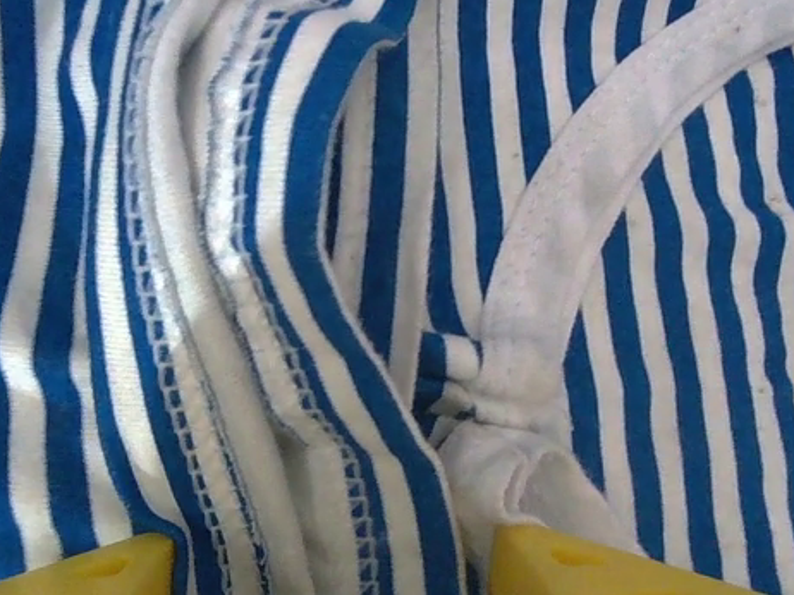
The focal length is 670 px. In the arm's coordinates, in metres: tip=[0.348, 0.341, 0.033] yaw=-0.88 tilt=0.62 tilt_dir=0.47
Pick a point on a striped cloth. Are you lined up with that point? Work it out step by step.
Striped cloth: at (203, 207)
Going straight down, the gripper lands at: (341, 561)
Offset right in the image ~ -0.019 m
Offset up in the image ~ 0.046 m
Image right, in the arm's axes = (cos(yaw), sin(yaw)) = (cos(-0.88), sin(-0.88)) = (0.637, -0.771)
Image up, in the arm's axes = (-sin(yaw), cos(yaw)) = (0.771, 0.637)
Move = offset right * image right + offset up * image up = -0.019 * (0.637, -0.771) + 0.046 * (0.771, 0.637) = (0.023, 0.044) m
Target = tip + move = (0.348, 0.341) + (0.023, 0.044) = (0.371, 0.385) m
Length of the move = sqrt(0.023**2 + 0.044**2) = 0.050 m
Lined up (within 0.02 m)? 0.050 >= 0.02, so no
